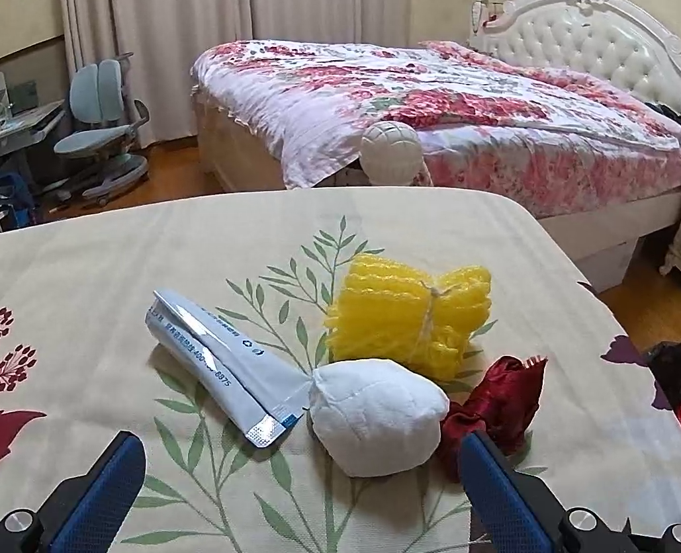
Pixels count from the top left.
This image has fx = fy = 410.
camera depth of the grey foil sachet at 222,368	7 inches
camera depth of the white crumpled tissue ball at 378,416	5 inches
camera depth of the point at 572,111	37 inches
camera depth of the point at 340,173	24 inches
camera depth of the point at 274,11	94 inches
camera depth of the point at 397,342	7 inches
